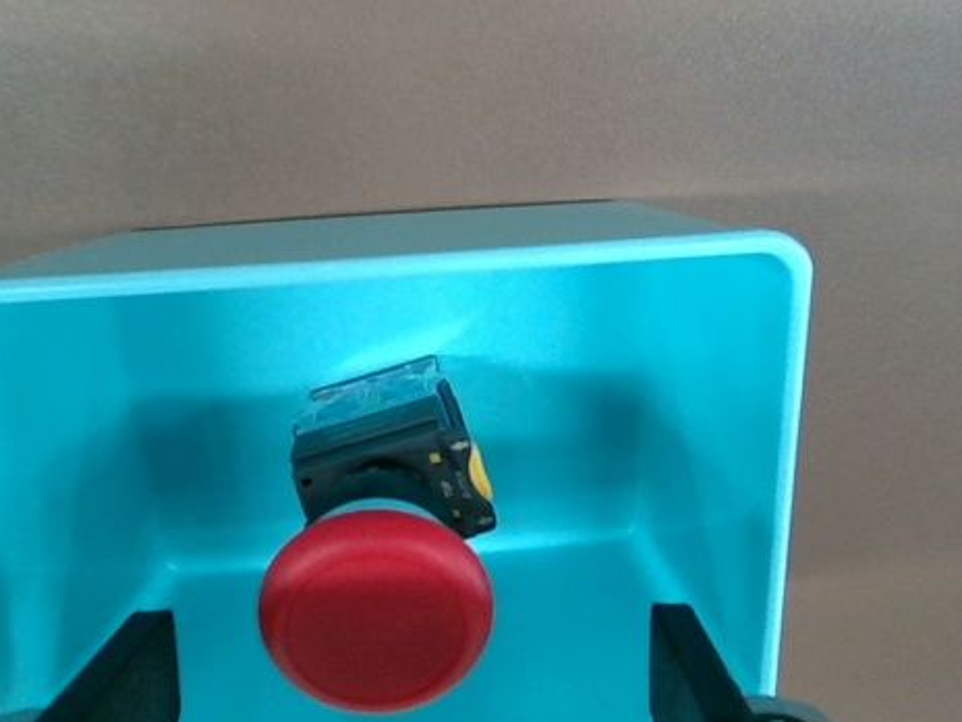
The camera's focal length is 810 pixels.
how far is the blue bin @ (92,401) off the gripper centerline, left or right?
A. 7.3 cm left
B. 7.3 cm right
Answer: A
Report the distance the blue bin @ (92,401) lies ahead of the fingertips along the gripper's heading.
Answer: 1.7 cm
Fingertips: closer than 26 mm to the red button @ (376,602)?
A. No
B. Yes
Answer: A
